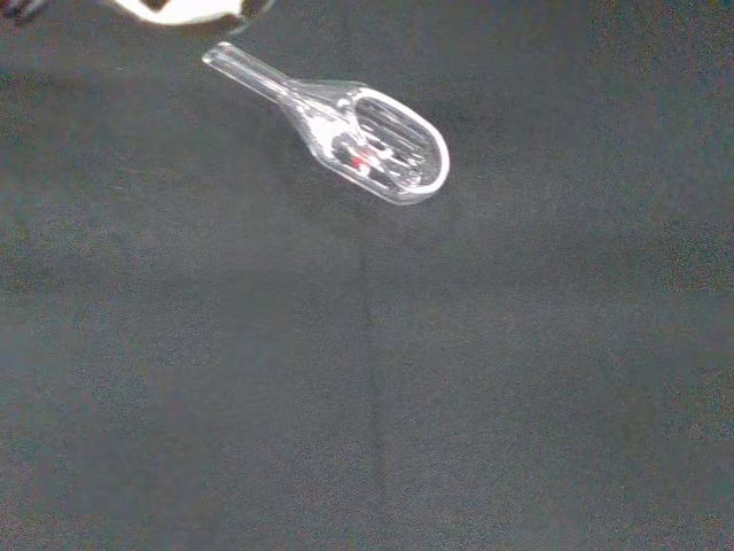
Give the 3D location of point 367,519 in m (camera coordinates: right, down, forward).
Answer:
(-0.001, 0.081, 0.236)

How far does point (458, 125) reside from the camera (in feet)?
1.031

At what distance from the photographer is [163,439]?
0.764ft

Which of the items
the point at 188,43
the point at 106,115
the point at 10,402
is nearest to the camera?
the point at 10,402

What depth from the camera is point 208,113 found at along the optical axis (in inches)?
11.37

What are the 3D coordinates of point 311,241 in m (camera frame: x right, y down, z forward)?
(-0.023, -0.014, 0.275)

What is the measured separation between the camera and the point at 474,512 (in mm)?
245

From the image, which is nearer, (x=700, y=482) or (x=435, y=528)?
(x=435, y=528)

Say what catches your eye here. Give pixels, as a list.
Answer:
- small clear scoop [367, 138]

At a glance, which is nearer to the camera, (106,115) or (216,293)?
(216,293)

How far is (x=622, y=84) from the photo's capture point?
13.65 inches

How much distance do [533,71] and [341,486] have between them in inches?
8.48

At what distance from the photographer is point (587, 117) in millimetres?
333

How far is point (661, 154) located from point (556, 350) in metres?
0.121

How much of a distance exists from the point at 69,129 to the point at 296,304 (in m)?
0.111

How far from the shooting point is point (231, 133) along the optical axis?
28.7 cm

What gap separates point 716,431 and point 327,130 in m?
0.195

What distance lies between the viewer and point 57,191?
0.261 m
